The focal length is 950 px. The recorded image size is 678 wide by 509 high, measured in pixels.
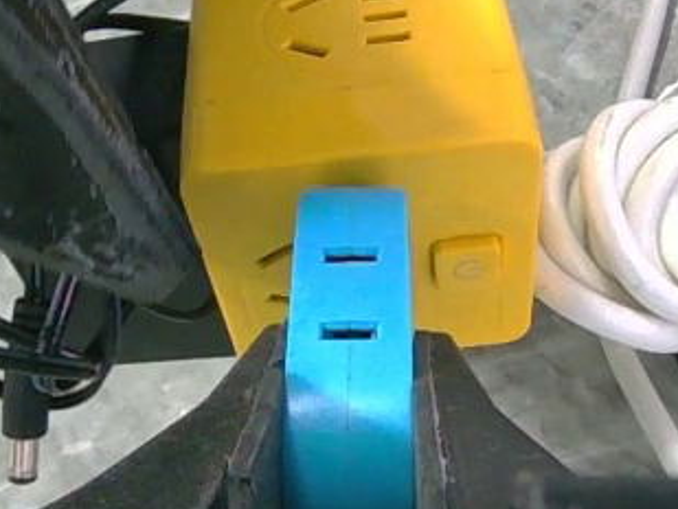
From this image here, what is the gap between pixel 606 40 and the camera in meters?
0.266

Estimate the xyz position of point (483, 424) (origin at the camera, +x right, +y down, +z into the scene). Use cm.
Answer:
(1.6, 1.8, 10.1)

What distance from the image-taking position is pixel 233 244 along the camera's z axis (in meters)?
0.161

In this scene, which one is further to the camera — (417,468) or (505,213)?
(505,213)

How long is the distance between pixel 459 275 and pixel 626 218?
0.149 ft

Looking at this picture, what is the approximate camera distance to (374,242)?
0.440 feet

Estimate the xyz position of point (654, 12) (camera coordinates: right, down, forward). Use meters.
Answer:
(0.087, -0.067, 0.255)

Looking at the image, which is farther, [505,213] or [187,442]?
[505,213]

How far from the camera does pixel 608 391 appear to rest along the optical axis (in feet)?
0.775

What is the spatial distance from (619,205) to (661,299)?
0.069 ft

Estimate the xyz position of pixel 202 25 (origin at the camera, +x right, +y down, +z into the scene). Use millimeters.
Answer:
(-24, -41, 172)

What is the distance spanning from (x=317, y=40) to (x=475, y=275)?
0.164 feet

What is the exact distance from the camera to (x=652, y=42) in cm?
25.4

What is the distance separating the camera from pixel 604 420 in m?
0.235

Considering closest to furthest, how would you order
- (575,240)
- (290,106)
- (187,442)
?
(187,442)
(290,106)
(575,240)

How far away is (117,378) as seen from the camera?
0.296 meters

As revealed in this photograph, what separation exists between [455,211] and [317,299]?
0.131ft

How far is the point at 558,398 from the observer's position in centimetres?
24.1

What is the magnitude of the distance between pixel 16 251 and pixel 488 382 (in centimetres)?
14.6

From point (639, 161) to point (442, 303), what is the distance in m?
0.055

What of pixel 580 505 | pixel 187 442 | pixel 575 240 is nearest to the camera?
pixel 580 505

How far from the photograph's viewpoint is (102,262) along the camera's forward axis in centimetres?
13.6
